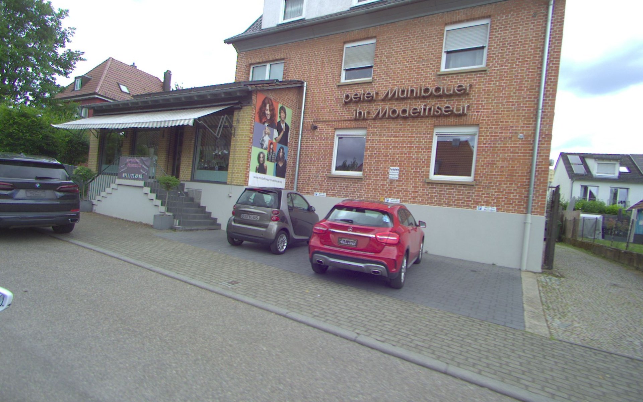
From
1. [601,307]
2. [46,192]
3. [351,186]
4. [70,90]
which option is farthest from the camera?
[70,90]

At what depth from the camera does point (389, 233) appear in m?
5.61

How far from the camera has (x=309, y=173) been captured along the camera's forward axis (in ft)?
41.1

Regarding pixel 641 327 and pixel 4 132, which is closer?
pixel 641 327

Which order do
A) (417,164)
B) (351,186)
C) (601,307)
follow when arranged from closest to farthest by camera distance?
1. (601,307)
2. (417,164)
3. (351,186)

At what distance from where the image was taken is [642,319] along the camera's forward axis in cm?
573

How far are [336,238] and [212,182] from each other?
9.72 meters

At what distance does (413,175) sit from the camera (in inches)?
416

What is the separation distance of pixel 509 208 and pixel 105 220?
1236cm

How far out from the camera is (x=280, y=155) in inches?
483

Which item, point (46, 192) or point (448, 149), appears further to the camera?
point (448, 149)

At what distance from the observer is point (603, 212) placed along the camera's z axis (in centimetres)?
2626

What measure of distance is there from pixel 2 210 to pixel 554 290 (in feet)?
37.0

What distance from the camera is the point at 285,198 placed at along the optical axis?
823cm

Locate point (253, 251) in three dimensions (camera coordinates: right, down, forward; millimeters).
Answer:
(-1730, 988, 8243)

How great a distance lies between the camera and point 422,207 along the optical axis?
10344mm

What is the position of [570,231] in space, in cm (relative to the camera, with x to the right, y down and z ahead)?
(1527, 126, 2038)

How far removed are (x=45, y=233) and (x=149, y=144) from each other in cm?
982

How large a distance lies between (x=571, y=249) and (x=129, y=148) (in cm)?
2181

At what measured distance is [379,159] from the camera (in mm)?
11176

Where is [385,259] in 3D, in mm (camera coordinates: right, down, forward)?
(1041, 786, 5481)

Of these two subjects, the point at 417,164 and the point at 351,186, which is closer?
the point at 417,164

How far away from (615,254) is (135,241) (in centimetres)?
1687
